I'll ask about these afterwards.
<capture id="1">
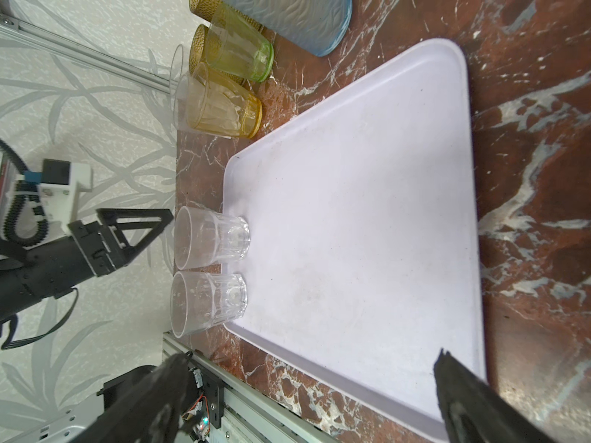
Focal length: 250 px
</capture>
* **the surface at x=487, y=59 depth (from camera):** 6.5in
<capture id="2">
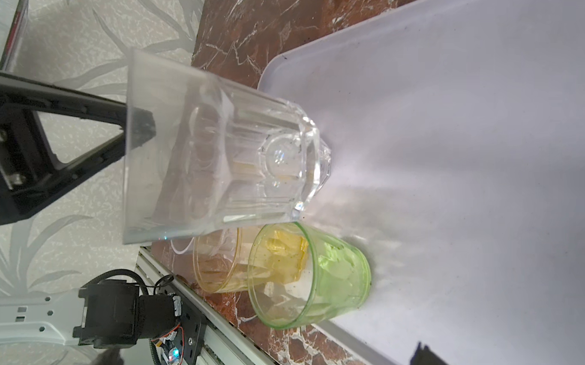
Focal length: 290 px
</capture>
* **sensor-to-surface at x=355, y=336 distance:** 9.3in
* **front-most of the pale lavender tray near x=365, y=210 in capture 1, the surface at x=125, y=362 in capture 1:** the pale lavender tray near x=365, y=210 in capture 1
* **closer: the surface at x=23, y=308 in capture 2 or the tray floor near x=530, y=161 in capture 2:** the tray floor near x=530, y=161 in capture 2
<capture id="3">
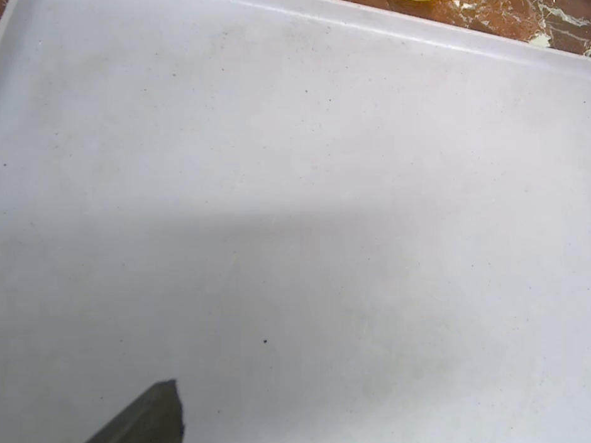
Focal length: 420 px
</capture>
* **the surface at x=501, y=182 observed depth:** 9.6in
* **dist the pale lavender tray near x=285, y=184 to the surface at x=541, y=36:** 8.9in
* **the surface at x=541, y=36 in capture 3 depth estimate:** 11.0in
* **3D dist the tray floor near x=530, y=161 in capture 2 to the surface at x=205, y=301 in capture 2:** 16.0in
